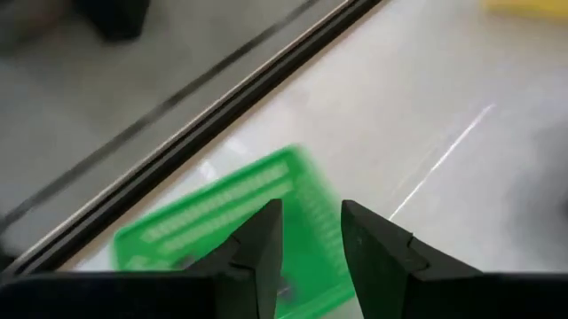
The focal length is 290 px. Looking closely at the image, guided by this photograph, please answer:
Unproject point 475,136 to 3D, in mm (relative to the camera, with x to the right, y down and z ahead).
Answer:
(178, -25, 268)

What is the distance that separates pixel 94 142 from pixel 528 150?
136.5cm

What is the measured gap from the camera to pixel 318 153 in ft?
0.931

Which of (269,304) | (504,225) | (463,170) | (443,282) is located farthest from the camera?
(463,170)

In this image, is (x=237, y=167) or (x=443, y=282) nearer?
(x=443, y=282)

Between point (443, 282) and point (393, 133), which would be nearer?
point (443, 282)

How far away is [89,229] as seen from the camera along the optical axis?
265mm

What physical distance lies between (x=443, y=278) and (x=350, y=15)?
1.274 ft

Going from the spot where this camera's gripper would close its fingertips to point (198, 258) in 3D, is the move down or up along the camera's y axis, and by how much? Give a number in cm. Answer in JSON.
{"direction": "down", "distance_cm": 6.4}

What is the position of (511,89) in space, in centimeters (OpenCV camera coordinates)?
(22.9, -7.4, 28.9)

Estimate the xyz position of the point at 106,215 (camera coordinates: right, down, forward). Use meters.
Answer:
(-0.171, 0.051, 0.271)

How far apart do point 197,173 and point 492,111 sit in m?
0.299

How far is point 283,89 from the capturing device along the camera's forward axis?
0.335 metres

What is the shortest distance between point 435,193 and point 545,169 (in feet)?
0.312

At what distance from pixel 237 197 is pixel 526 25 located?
383 millimetres

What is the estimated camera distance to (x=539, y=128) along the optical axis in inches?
10.35

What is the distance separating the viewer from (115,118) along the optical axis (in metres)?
1.200

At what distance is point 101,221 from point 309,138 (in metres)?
0.216

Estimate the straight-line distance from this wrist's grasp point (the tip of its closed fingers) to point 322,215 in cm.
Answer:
10.9

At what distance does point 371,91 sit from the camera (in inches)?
12.38

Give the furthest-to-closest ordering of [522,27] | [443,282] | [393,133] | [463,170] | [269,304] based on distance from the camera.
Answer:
[522,27]
[393,133]
[463,170]
[269,304]
[443,282]

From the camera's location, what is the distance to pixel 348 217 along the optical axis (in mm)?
95

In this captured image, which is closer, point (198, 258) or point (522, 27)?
point (198, 258)

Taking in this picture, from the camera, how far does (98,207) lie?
0.271 m

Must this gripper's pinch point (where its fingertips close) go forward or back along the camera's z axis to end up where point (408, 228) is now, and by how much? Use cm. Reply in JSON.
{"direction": "forward", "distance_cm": 12.5}

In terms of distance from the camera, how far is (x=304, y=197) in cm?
23.5

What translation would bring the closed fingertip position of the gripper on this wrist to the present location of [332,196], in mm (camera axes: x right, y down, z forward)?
(31, 12, 148)
